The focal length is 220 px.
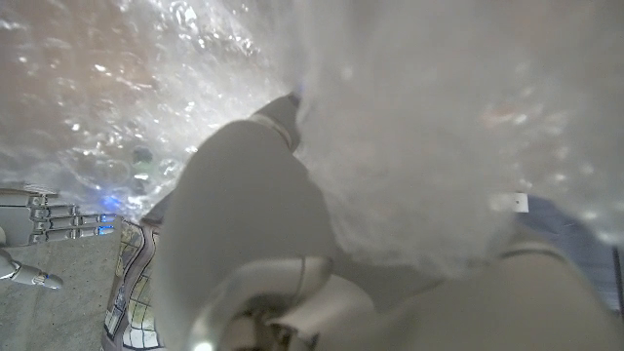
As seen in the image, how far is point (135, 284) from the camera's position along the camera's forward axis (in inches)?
32.41

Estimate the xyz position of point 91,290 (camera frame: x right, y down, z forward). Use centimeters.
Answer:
(-87.2, 40.4, 87.5)

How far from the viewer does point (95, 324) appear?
889 mm

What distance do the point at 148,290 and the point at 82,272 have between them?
309 mm

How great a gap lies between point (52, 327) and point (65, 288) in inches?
4.66

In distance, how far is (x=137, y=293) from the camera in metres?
0.80

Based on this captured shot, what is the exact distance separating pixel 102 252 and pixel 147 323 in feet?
1.27

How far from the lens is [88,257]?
33.99 inches

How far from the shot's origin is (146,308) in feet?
2.50

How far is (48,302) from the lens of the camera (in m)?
0.77

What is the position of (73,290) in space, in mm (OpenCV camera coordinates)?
(-889, 381, 826)

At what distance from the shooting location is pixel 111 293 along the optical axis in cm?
92.0

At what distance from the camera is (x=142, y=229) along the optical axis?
0.90 metres

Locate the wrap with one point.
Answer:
(439, 127)
